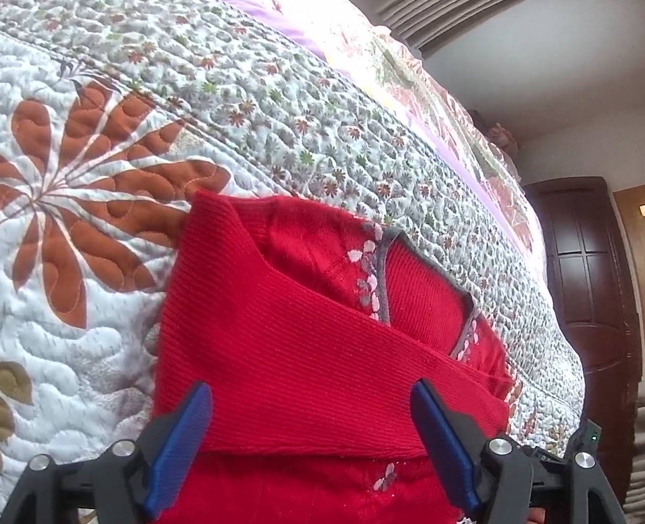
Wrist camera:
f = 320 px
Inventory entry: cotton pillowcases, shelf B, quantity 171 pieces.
**Estimate the camera's range to the dark wooden door at (x=584, y=276). In mm, please.**
1106 millimeters.

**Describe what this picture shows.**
A red knit garment lies on a floral quilted bedspread between two blue-padded gripper jaws, with a dark door in the background.

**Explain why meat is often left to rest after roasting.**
Resting lets the juices settle back into the meat, so less runs out when it is carved.

**farther from camera: the spot at pixel (x=331, y=356) or the quilted bedspread at (x=49, y=281)?**
The spot at pixel (x=331, y=356).

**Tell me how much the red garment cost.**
Can't tell from the photo.

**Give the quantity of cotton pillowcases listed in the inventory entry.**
The entry lists 171 pieces.

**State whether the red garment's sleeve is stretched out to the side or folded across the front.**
Folded across the front.

**For the spot at pixel (x=182, y=198) and the spot at pixel (x=288, y=264), whose distance to the camera is larger?**
The spot at pixel (x=288, y=264).

**distance camera the small red knit sweater at (x=311, y=355)
In mm, please.**
228 millimeters.

